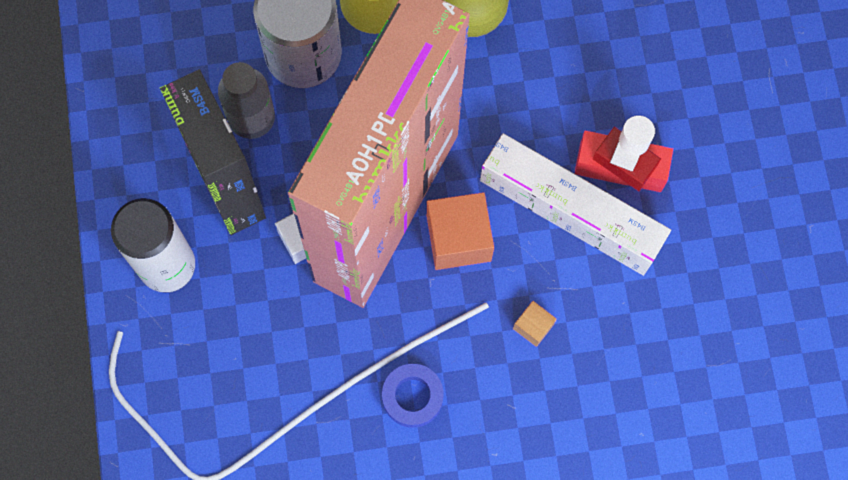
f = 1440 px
How much farther from the camera is the block @ (460,231) than the box @ (382,147)? [cm] Reply in plain English.

Taking the box @ (382,147) as the reference, the block @ (460,231) is farther away by 23 centimeters.

Please give distance of the bottle @ (246,101) from the box @ (382,147). [cm] Reply in plain English.

The 3D distance between the bottle @ (246,101) and the box @ (382,147) comes to 27 centimeters.

What's the depth to the can @ (299,39)? [cm] Reply in plain English.

The can @ (299,39) appears at a camera distance of 128 centimeters.

How far is the bottle @ (246,101) from me, looking through this camera? [cm] Reply in plain English.

Measured from the camera, the bottle @ (246,101) is 130 centimeters away.

So how far away from us is the spot at (845,268) in this picture? [cm] Reply in plain English.

The distance from the camera to the spot at (845,268) comes out to 135 centimeters.

Quick one: depth of the spot at (392,237)? [cm] Reply in plain English.

The spot at (392,237) lies at roughly 129 centimeters from the camera.

Find the depth of the spot at (659,244). [cm] Reply in plain English.

Relative to the camera, the spot at (659,244) sits at a depth of 130 centimeters.

what is distance of the spot at (309,411) to the camera
[cm] Reply in plain English.

The spot at (309,411) is at a depth of 130 centimeters.

